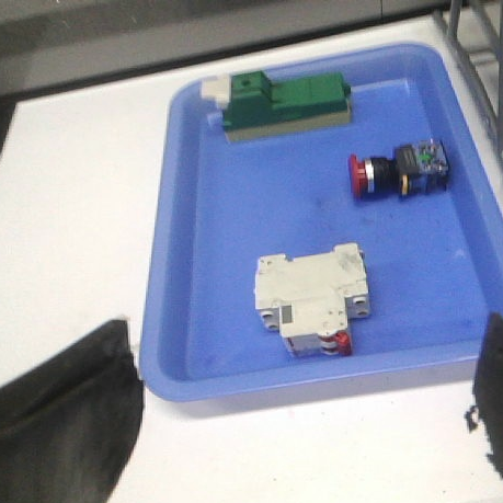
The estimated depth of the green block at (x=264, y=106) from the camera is 482 millimeters.
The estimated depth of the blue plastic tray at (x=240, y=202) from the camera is 465 millimeters.
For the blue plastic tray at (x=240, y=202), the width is 257 millimeters.
